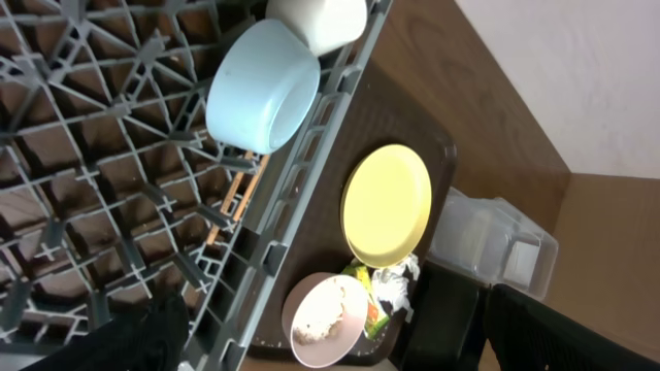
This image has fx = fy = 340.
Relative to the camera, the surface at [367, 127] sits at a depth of 47.3 cm.
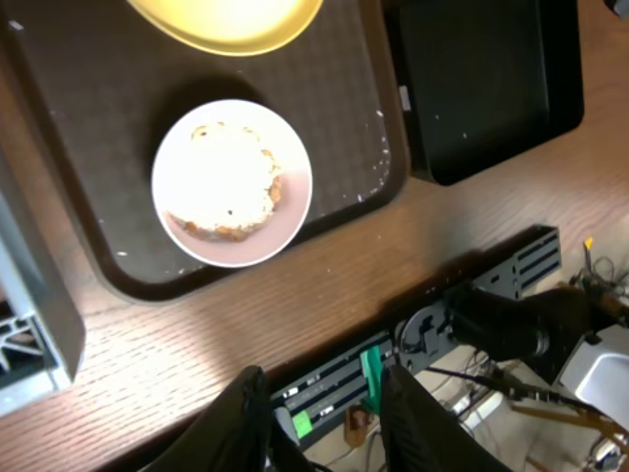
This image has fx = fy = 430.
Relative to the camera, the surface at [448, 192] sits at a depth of 47.8 cm.
